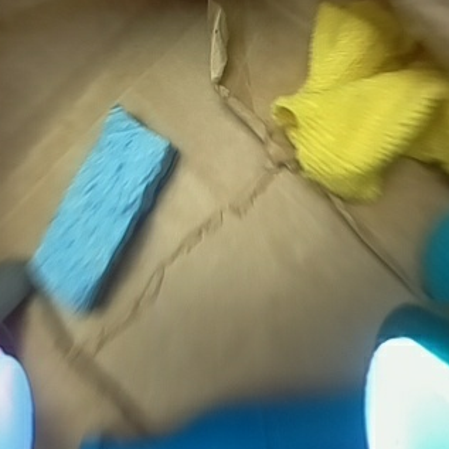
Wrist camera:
pixel of the yellow cloth: 419,119
